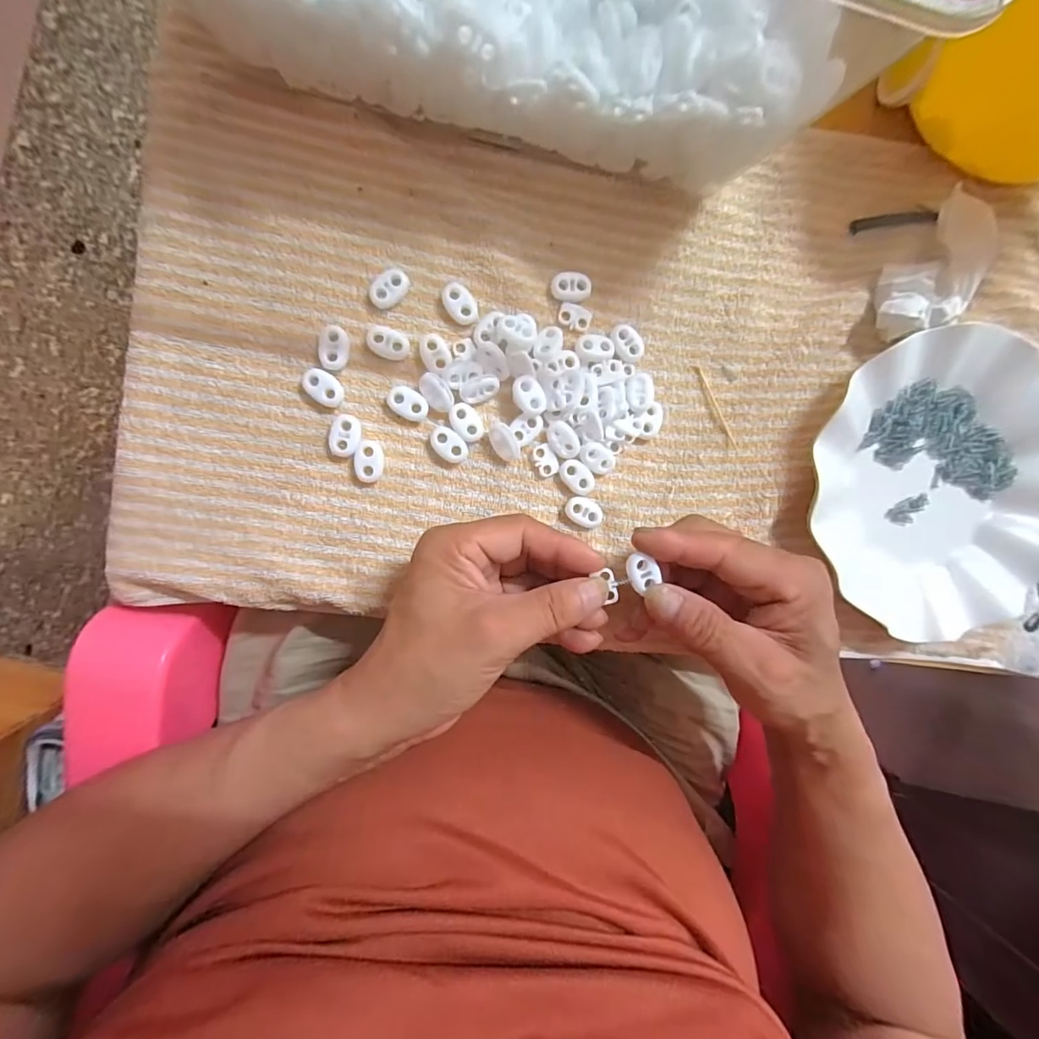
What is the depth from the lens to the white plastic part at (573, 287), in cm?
27.5
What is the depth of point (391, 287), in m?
0.260
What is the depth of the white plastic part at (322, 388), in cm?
26.1
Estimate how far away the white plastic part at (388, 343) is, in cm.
26.5
